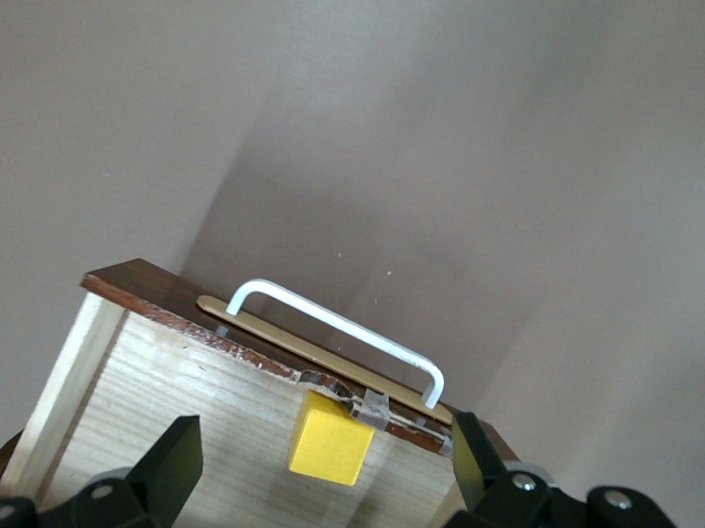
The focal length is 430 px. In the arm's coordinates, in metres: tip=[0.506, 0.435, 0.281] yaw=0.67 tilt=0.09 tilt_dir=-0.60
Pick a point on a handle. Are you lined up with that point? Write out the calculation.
Handle: pixel (342, 327)
Where the gripper would land: (332, 311)
Offset right in the image: about 0.008 m
Offset up in the image: about -0.011 m
Image right, in the arm's axes = (cos(yaw), sin(yaw)) = (cos(0.67), sin(0.67)) = (0.784, 0.621)
Image up, in the arm's axes = (-sin(yaw), cos(yaw)) = (-0.621, 0.784)
Move = offset right * image right + offset up * image up = 0.008 * (0.784, 0.621) + (-0.011) * (-0.621, 0.784) = (0.013, -0.004) m
Target = tip + move = (0.506, 0.435) + (0.013, -0.004) = (0.519, 0.431) m
Distance to move = sqrt(0.013^2 + (-0.004)^2) = 0.014 m
Lined up (within 0.02 m)? 0.014 < 0.02, so yes
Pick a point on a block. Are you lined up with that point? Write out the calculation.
Block: pixel (328, 440)
Where the gripper would land: (332, 311)
Offset right in the image: about -0.004 m
Offset up in the image: about -0.085 m
Image right, in the arm's axes = (cos(yaw), sin(yaw)) = (cos(0.67), sin(0.67)) = (0.784, 0.621)
Image up, in the arm's axes = (-sin(yaw), cos(yaw)) = (-0.621, 0.784)
Move = offset right * image right + offset up * image up = -0.004 * (0.784, 0.621) + (-0.085) * (-0.621, 0.784) = (0.050, -0.069) m
Target = tip + move = (0.506, 0.435) + (0.050, -0.069) = (0.556, 0.366) m
Distance to move = sqrt(0.050^2 + (-0.069)^2) = 0.085 m
Lined up (within 0.02 m)? 0.085 >= 0.02, so no
